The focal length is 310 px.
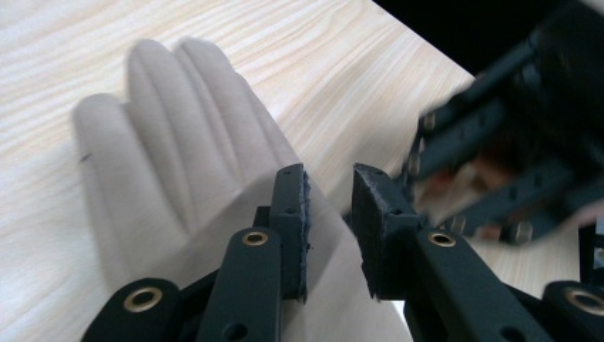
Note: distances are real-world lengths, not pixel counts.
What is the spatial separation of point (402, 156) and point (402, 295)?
0.498 ft

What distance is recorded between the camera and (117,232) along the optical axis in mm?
98

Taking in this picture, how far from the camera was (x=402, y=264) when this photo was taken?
7.6cm

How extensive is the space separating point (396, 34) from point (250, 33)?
0.521 feet

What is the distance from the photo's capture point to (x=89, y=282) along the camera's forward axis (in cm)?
11.5

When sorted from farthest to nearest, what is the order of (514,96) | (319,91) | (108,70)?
(319,91), (108,70), (514,96)

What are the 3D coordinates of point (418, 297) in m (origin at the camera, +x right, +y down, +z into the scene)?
(0.027, 0.029, 0.071)

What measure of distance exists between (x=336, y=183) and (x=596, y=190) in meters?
0.111

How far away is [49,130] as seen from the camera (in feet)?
0.455

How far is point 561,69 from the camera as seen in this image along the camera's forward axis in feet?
0.384

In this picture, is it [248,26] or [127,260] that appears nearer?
[127,260]

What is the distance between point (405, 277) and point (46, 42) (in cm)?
20.4

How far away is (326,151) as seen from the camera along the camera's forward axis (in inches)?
7.57

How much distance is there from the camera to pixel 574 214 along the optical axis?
0.348 feet

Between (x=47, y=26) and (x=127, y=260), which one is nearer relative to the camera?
(x=127, y=260)

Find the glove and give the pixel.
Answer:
(177, 177)

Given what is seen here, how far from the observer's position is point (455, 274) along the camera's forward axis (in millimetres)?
58

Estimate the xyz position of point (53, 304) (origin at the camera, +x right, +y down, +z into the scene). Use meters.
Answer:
(-0.088, 0.047, 0.108)
